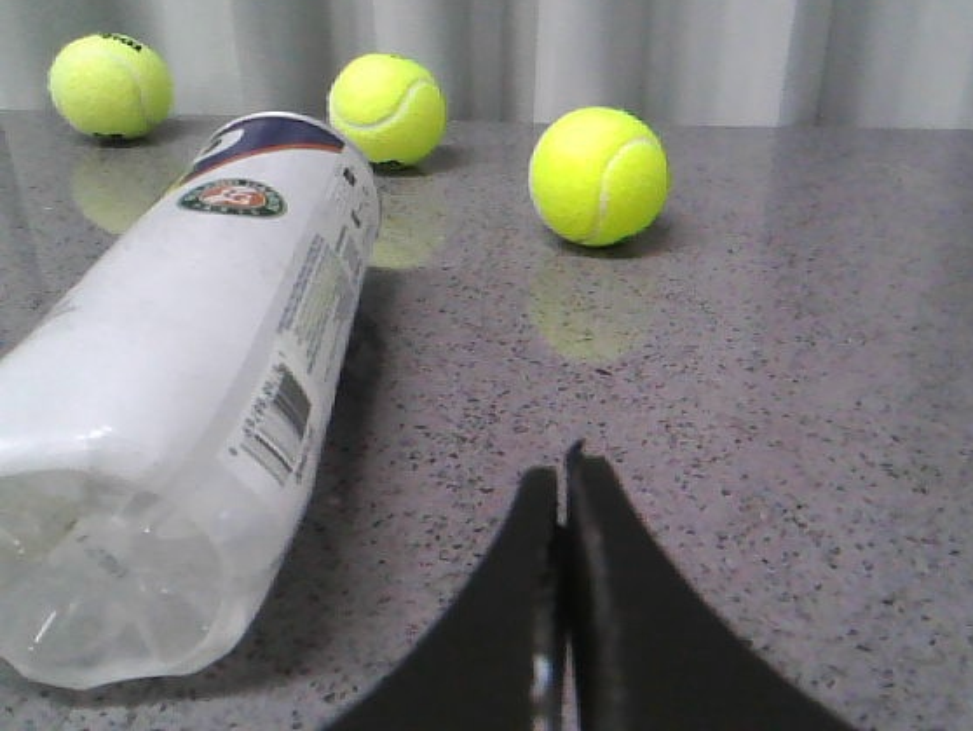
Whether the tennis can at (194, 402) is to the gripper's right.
no

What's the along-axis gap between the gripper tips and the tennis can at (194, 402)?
About 2.3 in along the axis.

